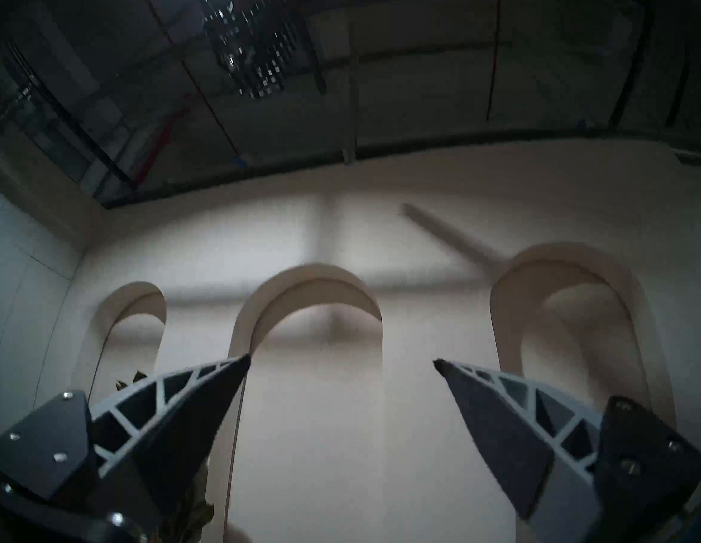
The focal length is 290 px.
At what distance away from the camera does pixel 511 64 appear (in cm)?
289.1

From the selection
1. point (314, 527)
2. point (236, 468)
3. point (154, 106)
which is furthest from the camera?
point (154, 106)

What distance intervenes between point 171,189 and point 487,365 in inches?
104.32

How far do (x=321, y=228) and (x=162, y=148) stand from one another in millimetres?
3394

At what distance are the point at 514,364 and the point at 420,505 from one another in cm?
76.5

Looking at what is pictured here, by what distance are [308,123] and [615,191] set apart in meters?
3.280

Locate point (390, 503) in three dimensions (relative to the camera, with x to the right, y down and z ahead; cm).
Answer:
(15.6, 88.2, 99.5)

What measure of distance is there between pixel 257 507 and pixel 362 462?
56.8cm

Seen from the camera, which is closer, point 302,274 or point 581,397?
point 581,397

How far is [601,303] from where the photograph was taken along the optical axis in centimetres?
135.4

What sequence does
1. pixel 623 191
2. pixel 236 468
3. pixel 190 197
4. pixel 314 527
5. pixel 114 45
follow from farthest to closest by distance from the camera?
1. pixel 114 45
2. pixel 190 197
3. pixel 623 191
4. pixel 236 468
5. pixel 314 527

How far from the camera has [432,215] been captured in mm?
1628

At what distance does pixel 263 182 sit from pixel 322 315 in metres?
1.116

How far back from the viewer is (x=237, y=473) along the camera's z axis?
1.323 metres

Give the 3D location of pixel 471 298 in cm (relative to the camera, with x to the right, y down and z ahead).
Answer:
(56.6, 12.5, 134.3)

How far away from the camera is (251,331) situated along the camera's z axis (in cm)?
167.4

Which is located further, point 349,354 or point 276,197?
point 276,197

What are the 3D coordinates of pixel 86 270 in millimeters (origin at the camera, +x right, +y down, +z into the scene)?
(-2186, -23, 2092)

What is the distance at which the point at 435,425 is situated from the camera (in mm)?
1107

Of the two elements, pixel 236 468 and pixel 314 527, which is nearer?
pixel 314 527

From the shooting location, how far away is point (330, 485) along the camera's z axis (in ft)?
3.998

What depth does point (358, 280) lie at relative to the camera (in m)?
1.570

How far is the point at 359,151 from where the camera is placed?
2020 mm
